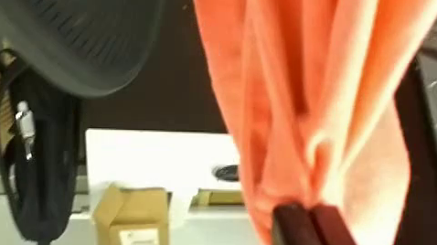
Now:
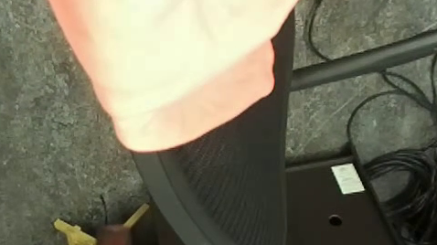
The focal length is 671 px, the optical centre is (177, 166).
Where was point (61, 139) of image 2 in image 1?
out of view
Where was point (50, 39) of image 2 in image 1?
out of view
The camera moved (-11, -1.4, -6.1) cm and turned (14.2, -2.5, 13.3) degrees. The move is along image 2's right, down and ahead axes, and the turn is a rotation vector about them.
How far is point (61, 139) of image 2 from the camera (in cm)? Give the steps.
Match in image 1: out of view, so can't triangulate
Estimated depth ≈ 183.8 cm
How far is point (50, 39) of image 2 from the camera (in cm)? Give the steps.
Match in image 1: out of view, so can't triangulate
Estimated depth ≈ 159.2 cm
